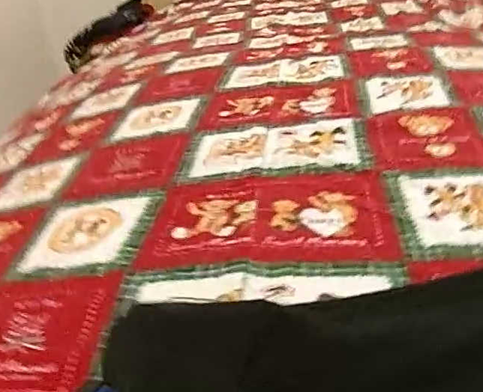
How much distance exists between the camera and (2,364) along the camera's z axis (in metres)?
0.209

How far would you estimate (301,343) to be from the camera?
163 millimetres

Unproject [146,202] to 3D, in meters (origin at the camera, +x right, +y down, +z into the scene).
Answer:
(-0.067, 0.004, 0.321)

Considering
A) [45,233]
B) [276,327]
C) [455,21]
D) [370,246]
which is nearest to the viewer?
[276,327]

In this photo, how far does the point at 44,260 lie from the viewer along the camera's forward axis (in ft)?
0.929

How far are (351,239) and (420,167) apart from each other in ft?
0.295

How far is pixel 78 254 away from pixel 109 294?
2.08 inches

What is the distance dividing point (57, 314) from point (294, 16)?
0.739 m

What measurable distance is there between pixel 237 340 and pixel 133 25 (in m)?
1.552

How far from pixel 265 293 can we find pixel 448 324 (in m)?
0.094

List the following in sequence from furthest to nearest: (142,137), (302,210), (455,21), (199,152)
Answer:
(455,21)
(142,137)
(199,152)
(302,210)

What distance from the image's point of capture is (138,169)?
0.369 m

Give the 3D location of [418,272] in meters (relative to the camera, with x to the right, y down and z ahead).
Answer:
(0.088, 0.037, 0.214)

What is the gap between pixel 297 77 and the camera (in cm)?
49.3

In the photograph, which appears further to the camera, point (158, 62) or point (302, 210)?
point (158, 62)

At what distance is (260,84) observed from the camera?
1.625 ft

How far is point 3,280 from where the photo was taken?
27.2 cm

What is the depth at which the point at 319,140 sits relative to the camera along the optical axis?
0.360 m

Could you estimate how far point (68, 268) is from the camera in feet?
0.883

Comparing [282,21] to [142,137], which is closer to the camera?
[142,137]

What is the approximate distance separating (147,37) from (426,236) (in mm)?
819

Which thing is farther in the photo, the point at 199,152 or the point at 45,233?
the point at 199,152

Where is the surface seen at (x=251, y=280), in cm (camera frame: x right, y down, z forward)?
(0.5, 4.3, 23.2)
